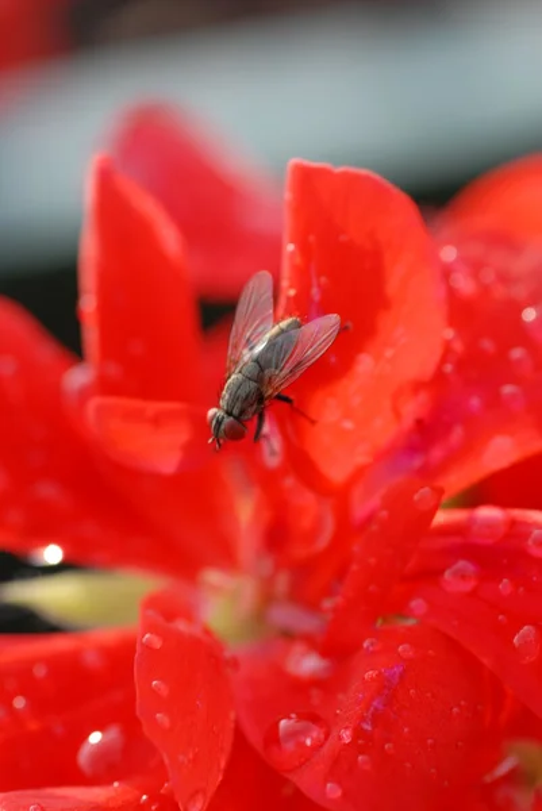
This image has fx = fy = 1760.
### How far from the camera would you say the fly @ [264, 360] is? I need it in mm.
Approximately 81 mm.

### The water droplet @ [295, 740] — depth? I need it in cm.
Approximately 7.8 cm.

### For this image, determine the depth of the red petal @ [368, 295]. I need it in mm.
Approximately 82 mm.

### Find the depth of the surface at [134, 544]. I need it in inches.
Approximately 3.8 in.

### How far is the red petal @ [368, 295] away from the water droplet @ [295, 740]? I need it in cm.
Approximately 2.1 cm.

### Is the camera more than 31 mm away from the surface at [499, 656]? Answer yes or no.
Yes.

